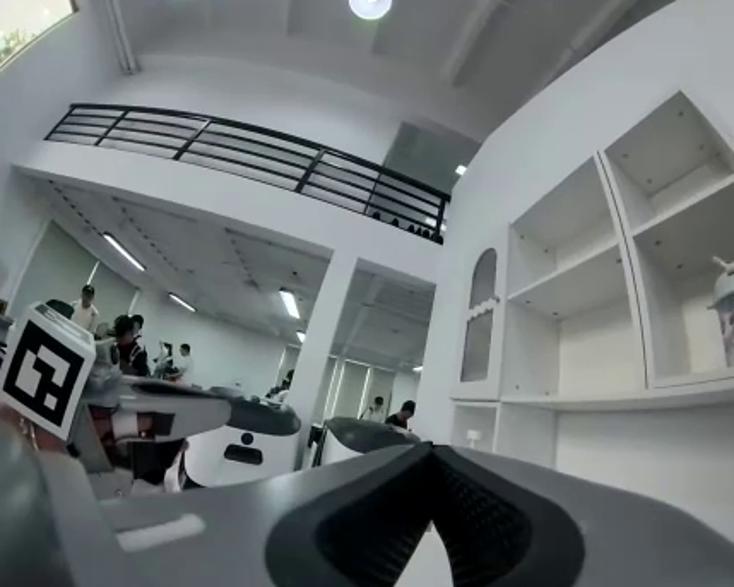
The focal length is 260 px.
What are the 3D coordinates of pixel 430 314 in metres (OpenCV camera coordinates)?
(0.814, 0.262, 3.271)

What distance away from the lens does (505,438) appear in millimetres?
545

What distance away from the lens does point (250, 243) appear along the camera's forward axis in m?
2.982

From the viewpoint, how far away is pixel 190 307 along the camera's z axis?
19.903 ft

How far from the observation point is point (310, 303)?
159.25 inches

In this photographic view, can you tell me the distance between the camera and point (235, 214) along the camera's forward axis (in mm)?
2188

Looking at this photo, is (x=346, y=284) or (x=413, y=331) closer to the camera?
(x=346, y=284)

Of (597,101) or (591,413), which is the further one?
(597,101)

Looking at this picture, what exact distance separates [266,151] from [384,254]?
70.11 inches

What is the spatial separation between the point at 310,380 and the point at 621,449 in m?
1.818

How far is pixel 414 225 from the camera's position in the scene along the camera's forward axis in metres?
2.727

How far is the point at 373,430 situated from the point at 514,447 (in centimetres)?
76.6

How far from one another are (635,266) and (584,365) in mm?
396

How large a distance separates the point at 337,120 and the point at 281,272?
2116mm

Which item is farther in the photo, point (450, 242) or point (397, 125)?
point (397, 125)

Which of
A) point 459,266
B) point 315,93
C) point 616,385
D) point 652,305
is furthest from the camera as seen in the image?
point 315,93

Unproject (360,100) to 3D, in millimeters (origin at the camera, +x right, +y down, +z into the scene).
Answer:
(-212, -2687, 3262)

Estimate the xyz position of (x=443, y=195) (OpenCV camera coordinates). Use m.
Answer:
(0.854, -1.156, 2.845)

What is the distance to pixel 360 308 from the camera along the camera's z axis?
141.37 inches

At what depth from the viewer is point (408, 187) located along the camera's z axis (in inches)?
121.95

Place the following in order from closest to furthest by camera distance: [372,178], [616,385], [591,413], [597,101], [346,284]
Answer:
[616,385] → [591,413] → [597,101] → [346,284] → [372,178]

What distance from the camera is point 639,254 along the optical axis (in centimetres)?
31.4

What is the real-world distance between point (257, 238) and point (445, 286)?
6.848 feet
